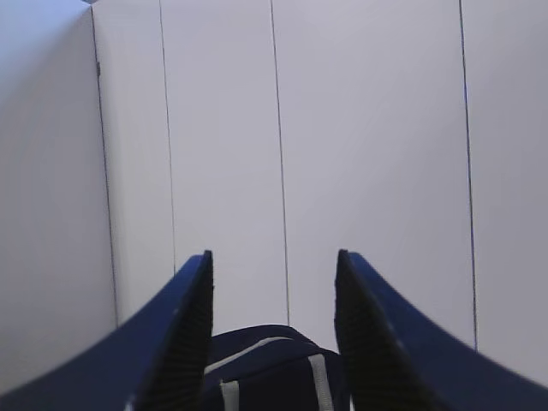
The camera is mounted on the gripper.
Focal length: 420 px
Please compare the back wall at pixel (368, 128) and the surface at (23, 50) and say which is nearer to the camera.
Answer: the back wall at pixel (368, 128)
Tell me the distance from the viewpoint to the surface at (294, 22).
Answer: about 88.5 cm
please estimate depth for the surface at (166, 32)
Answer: about 114.8 cm
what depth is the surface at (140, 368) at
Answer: about 6.6 cm
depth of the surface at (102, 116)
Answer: about 138.6 cm
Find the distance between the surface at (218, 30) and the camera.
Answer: about 102.4 cm
